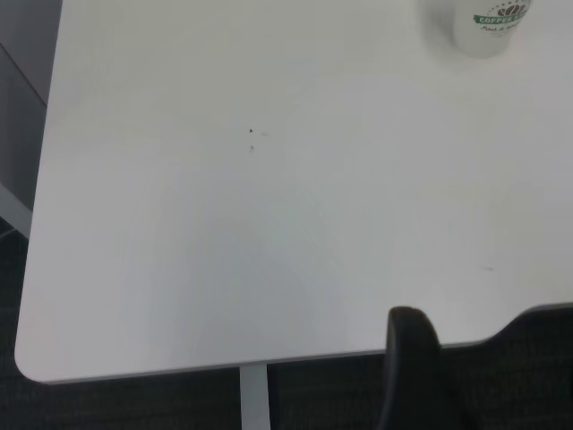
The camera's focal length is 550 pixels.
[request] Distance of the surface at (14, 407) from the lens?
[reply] around 1.321 metres
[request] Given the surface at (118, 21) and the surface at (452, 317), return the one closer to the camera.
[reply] the surface at (452, 317)
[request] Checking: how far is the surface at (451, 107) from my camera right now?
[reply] around 0.570 metres
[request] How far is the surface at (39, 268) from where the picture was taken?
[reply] around 0.520 metres
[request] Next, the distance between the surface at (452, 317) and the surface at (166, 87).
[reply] around 0.381 metres
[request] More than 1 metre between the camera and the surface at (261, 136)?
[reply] nope
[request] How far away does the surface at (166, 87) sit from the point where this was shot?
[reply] around 0.603 metres
